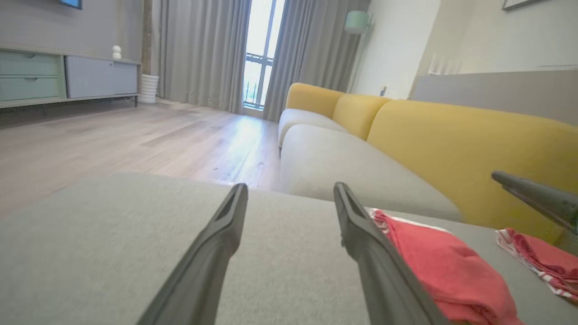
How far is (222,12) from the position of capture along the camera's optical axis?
317.8 cm

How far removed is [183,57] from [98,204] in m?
3.760

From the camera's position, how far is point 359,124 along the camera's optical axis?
6.079 ft

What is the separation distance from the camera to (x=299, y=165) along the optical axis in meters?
0.794

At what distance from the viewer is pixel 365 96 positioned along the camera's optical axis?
6.692ft

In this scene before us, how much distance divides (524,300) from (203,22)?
4096 mm

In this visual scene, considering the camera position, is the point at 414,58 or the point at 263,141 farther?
the point at 263,141

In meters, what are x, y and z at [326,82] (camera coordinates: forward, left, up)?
(3.562, -0.617, 1.451)

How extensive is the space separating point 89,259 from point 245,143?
1.928 m

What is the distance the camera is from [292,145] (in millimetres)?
1118

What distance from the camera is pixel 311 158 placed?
82.6cm

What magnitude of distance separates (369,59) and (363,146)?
2.154 metres

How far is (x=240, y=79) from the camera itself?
3.475 metres

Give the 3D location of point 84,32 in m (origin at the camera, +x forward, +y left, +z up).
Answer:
(1.993, 1.949, 1.338)

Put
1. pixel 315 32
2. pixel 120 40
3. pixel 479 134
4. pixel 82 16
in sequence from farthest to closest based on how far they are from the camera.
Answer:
pixel 315 32 → pixel 120 40 → pixel 82 16 → pixel 479 134

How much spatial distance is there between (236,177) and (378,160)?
81.9 cm

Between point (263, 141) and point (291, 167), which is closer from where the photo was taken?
point (291, 167)

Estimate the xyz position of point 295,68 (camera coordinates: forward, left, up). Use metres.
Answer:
(3.475, -0.117, 1.638)

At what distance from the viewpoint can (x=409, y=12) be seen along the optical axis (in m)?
2.028

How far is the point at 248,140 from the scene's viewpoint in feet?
7.281

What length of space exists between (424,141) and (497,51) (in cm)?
102.2

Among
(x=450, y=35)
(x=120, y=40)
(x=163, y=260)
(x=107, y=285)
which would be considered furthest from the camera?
(x=120, y=40)
